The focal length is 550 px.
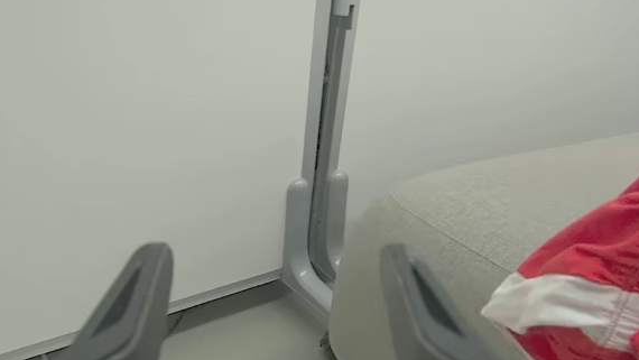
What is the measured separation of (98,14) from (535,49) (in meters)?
0.796

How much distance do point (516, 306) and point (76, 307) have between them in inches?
25.80

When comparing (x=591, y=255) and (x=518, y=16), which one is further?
(x=518, y=16)

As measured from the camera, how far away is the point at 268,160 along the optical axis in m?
0.813

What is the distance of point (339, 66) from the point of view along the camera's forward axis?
0.823 meters

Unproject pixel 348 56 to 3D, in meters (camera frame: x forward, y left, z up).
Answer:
(0.823, -0.042, 0.181)

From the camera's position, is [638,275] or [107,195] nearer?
[638,275]

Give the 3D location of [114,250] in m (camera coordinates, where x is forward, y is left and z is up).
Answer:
(0.714, 0.272, -0.094)

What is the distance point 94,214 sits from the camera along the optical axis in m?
0.680

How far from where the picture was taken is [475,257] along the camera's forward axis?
0.501 metres

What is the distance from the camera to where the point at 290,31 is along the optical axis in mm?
755

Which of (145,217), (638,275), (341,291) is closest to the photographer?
(638,275)

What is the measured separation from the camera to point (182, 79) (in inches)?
27.04

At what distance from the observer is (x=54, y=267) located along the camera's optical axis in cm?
67.4

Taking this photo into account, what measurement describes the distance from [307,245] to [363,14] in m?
0.372

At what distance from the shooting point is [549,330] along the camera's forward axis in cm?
19.7

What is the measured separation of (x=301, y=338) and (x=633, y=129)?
3.467 ft

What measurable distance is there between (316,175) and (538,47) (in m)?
0.513

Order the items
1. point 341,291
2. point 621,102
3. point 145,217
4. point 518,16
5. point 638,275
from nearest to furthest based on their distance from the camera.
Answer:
point 638,275
point 341,291
point 145,217
point 518,16
point 621,102

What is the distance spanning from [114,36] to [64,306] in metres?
0.357

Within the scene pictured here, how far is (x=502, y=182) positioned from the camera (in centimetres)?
60.5

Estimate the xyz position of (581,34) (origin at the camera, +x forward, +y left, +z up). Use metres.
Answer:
(1.127, -0.519, 0.289)

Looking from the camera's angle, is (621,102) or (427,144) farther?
(621,102)
